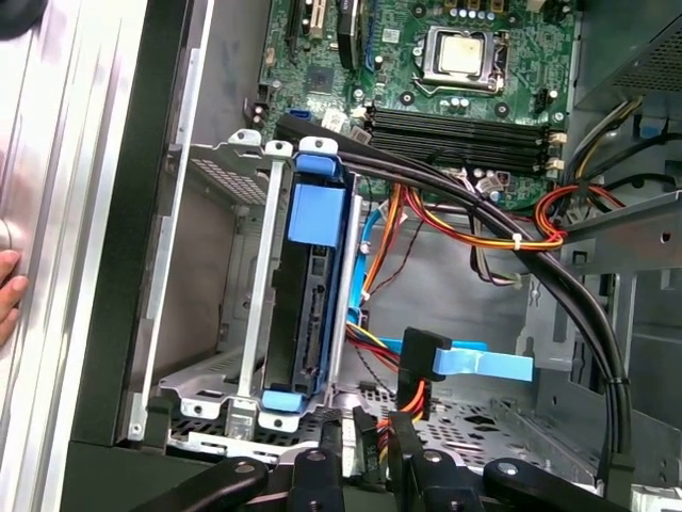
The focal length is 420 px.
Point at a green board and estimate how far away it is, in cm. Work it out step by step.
Location: (311, 80)
Opposite edges: (261, 68), (569, 68)
Span in pixels = 569 - 261 = 308 px
Physical span ≈ 24.5 cm
Distance from the camera = focal length × physical span / span in pixels = 420 × 24.5 / 308 = 33.4 cm
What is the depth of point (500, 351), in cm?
33.0
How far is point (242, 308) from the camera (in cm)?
33.8
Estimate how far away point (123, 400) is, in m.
0.17
